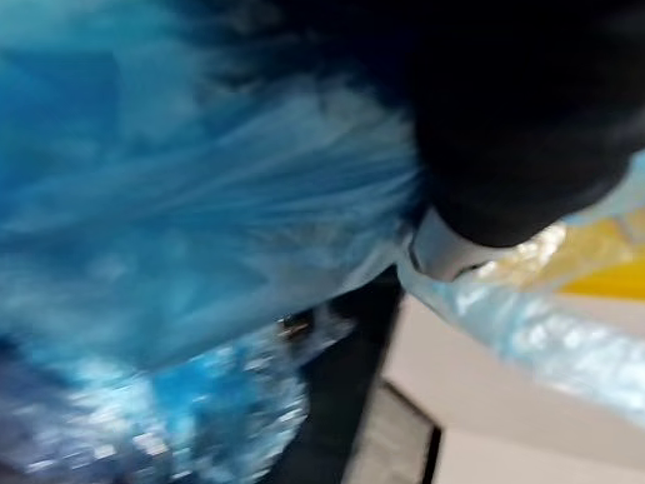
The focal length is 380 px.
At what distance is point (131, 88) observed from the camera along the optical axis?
0.249 feet

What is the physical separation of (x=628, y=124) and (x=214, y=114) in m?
0.07

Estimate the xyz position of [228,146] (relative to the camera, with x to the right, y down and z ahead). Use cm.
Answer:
(-1.9, -1.9, 8.0)

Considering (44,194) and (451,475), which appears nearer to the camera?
(44,194)

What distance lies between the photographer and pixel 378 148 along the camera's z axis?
77mm

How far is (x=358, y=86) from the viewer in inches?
2.81

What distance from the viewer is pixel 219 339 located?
4.50 inches

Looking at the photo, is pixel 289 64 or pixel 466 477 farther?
pixel 466 477

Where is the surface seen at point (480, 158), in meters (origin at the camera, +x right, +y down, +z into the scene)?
(0.025, -0.013, 0.057)

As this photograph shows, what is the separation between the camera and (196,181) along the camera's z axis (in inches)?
3.32

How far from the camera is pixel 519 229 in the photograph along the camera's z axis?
68 mm

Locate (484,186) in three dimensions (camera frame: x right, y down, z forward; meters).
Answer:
(0.027, -0.009, 0.061)

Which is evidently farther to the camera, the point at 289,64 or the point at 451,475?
the point at 451,475

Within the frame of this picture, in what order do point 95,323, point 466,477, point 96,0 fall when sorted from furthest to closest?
1. point 466,477
2. point 95,323
3. point 96,0

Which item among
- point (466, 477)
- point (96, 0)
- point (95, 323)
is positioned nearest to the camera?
point (96, 0)

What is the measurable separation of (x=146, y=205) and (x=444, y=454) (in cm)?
119.9

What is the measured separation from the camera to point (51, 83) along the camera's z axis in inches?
2.98

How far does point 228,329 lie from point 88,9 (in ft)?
0.26

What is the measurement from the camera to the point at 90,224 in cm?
9.0

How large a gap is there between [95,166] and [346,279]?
0.203 ft

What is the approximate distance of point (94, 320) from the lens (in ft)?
0.34
